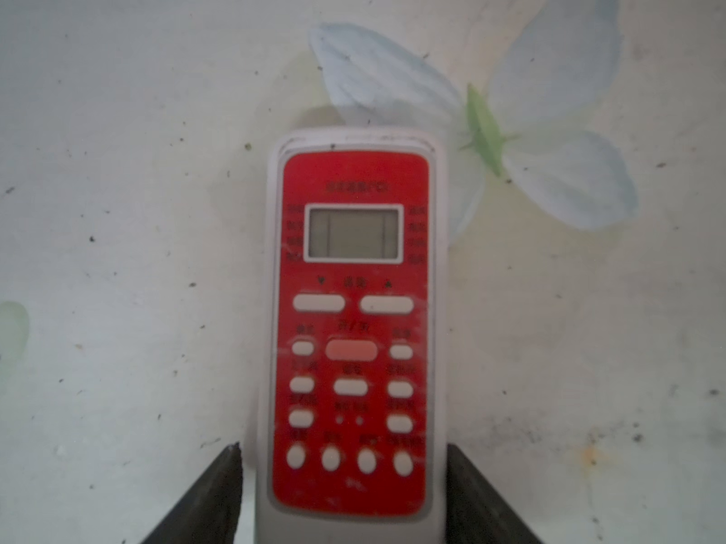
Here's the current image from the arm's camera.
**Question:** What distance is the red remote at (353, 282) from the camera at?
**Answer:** 8.5 centimeters

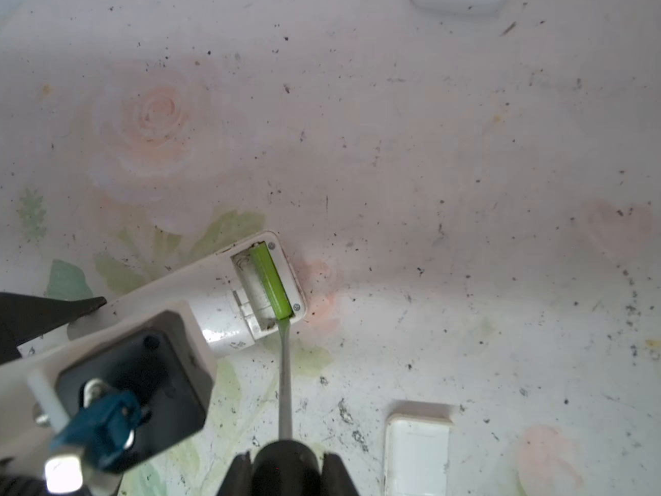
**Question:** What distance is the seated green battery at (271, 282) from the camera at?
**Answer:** 19.2 centimeters

